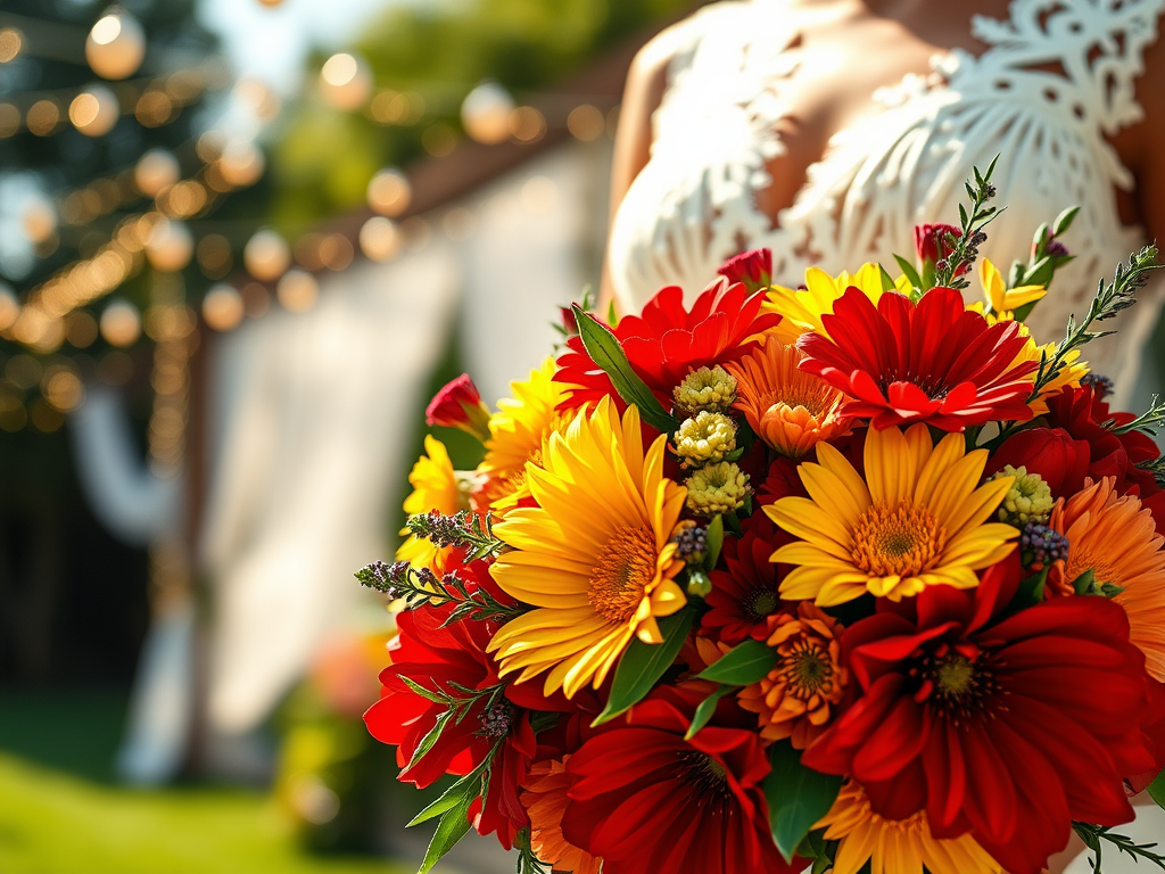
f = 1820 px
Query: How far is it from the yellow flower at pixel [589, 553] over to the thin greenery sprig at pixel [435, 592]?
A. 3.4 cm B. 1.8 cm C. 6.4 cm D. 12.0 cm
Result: C.
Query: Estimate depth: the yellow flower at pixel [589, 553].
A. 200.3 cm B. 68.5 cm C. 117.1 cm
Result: B.
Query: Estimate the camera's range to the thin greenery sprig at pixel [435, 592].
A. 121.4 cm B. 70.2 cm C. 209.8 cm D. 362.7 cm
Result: B.
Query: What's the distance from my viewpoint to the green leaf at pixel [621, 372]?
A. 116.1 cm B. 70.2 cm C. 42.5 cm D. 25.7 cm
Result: B.
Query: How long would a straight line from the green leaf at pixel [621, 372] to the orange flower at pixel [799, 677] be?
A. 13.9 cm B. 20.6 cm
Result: A.
